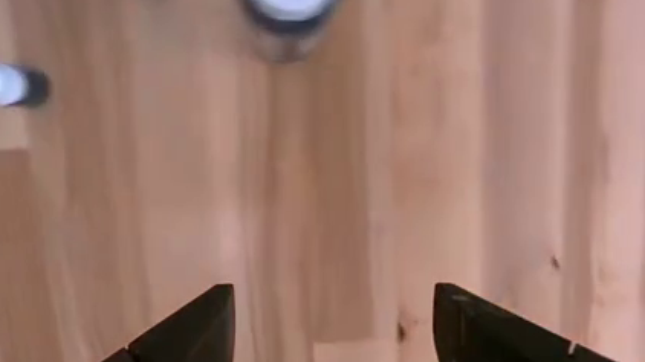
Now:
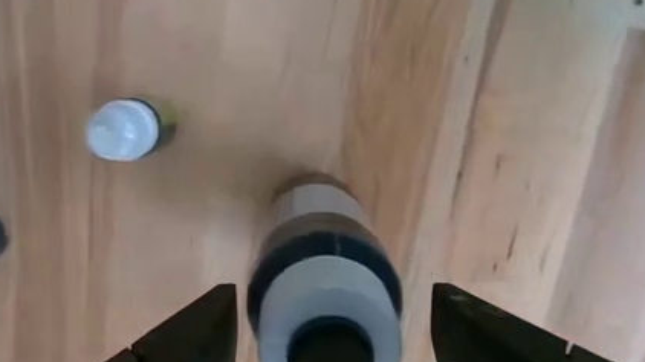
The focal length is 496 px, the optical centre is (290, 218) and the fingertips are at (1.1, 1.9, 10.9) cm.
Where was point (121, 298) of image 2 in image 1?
[145, 128]
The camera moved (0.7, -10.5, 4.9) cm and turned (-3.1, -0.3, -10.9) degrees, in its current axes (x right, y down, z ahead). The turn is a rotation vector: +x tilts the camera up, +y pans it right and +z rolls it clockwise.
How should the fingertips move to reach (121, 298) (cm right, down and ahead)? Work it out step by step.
Match in image 1: (145, 128)
Lens distortion: small
With the camera's turn undone = (145, 128) rotated by (3.1, 0.3, 10.9) degrees = (168, 74)
Disparity in y = 74 - 298 = -224 px
Pixels from centre = 74 - 218 = -144 px
Depth = (focal length * move down - pixels from centre * move ahead) / disparity = (496 * (-10.5) - (-144) * 4.9) / (-224) = (-5208 - (-705.6)) / (-224) = -4502.4 / (-224) = 20.1 cm
Right of the camera = (x - centre x) * depth / focal length = (121 - 290) * 20.1 / 496 = -6.8 cm
Down from the camera = (y - centre y) * depth / focal length = (298 - 218) * 20.1 / 496 = 3.2 cm
Offset = (right, down, depth) - fingertips = (-6.8, 3.2, 20.1) - (1.1, 1.9, 10.9) = (-7.9, 1.3, 9.2) cm
Between the fingers? no
